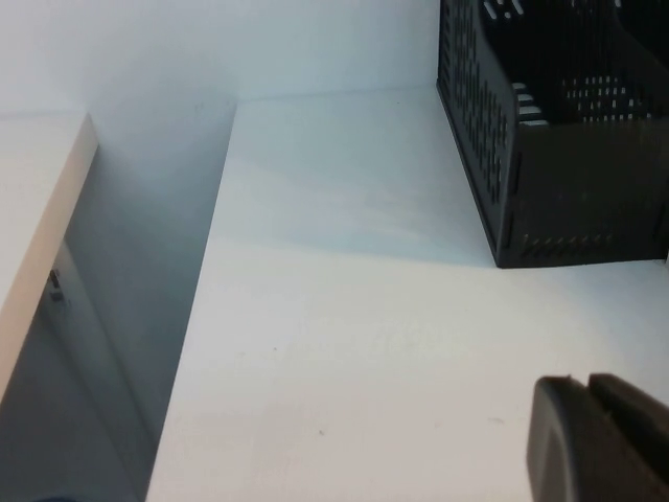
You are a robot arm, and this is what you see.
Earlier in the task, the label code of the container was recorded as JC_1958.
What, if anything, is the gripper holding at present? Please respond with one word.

Nothing

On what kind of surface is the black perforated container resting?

A plain white tabletop

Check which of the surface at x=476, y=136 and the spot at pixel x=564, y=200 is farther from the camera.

the surface at x=476, y=136

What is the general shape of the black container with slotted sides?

The black container is box-shaped with an open top.

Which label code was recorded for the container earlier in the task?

The label code recorded for the container was JC_1958.

